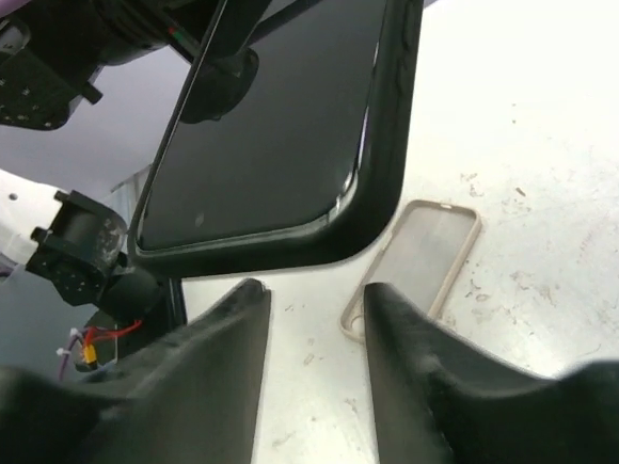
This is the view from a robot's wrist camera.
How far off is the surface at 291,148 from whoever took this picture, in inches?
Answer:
3.6
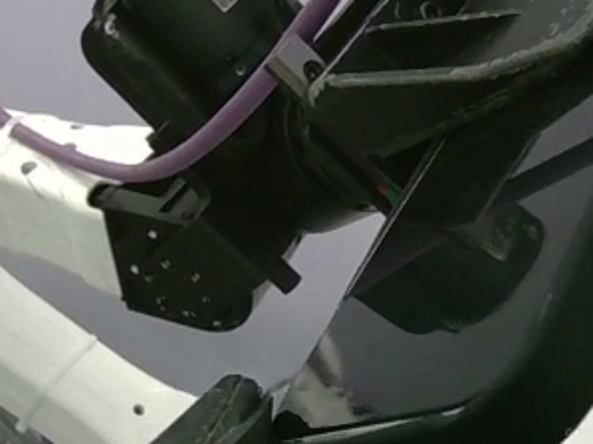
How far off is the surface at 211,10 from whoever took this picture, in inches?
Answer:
11.3
